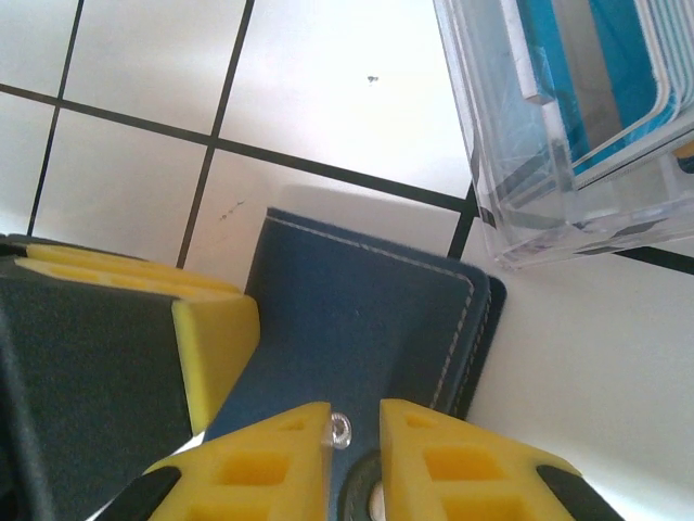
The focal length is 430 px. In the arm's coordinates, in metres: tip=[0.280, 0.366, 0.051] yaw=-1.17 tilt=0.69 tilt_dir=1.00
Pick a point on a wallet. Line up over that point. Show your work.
Wallet: at (370, 319)
Spot straight below the gripper: (398, 396)
Gap right in the picture ≈ -0.007 m
Gap up in the picture ≈ 0.022 m
Picture right, in the arm's axes = (cos(yaw), sin(yaw)) = (cos(-1.17), sin(-1.17)) = (0.390, -0.921)
Picture up, in the arm's axes = (-sin(yaw), cos(yaw)) = (0.921, 0.390)
Move = gap right × picture right + gap up × picture up = -0.007 × (0.390, -0.921) + 0.022 × (0.921, 0.390) = (0.018, 0.015) m
New position = tip + move = (0.280, 0.366) + (0.018, 0.015) = (0.298, 0.381) m
Length of the move = √(0.018² + 0.015²) = 0.023 m
Lined up to begin with (within 0.02 m)? 0.023 ≥ 0.02, so no
